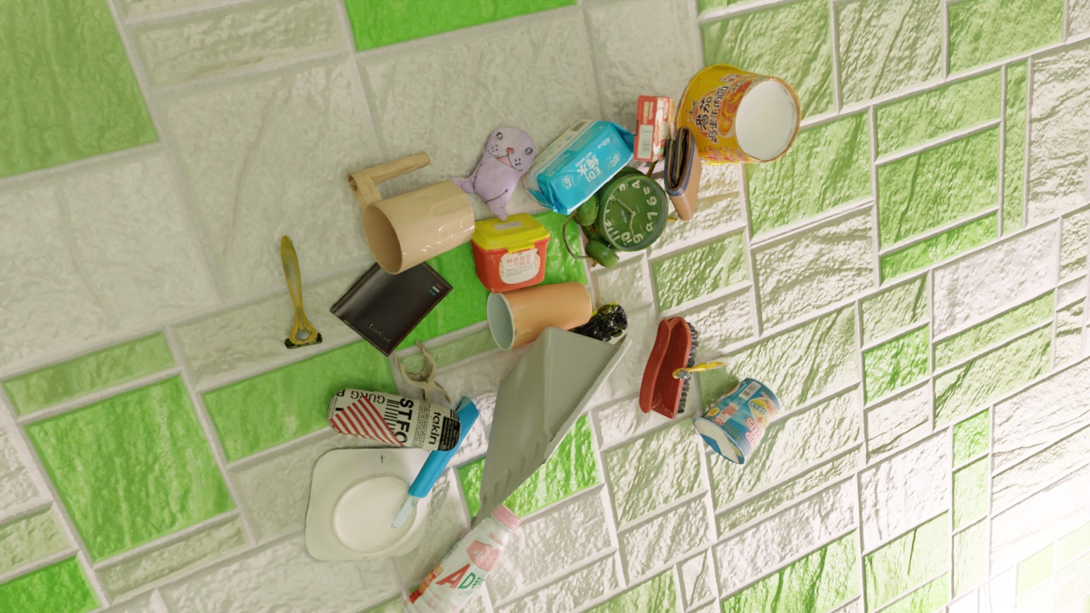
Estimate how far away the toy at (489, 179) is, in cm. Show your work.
Opposite edges: (529, 135), (480, 198)
Actual span across the view ≈ 9.8 cm
Span in pixels = √((529 − 480)² + (198 − 135)²) = 80 px
Focal length ≈ 780 px
Distance = focal length × actual span / span in pixels = 780 × 9.8 / 80 = 95.6 cm
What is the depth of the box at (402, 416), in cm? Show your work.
Opposite edges: (329, 406), (460, 434)
Actual span across the view ≈ 16.7 cm
Span in pixels = √((460 − 329)² + (434 − 406)²) = 134 px
Distance = focal length × actual span / span in pixels = 780 × 16.7 / 134 = 97.2 cm
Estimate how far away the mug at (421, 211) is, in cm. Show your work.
Opposite edges: (363, 231), (467, 197)
Actual span across the view ≈ 12.7 cm
Span in pixels = √((467 − 363)² + (231 − 197)²) = 109 px
Distance = focal length × actual span / span in pixels = 780 × 12.7 / 109 = 90.9 cm
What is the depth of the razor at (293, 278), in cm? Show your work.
Opposite edges: (287, 235), (293, 348)
Actual span across the view ≈ 13.1 cm
Span in pixels = √((293 − 287)² + (348 − 235)²) = 113 px
Distance = focal length × actual span / span in pixels = 780 × 13.1 / 113 = 90.4 cm
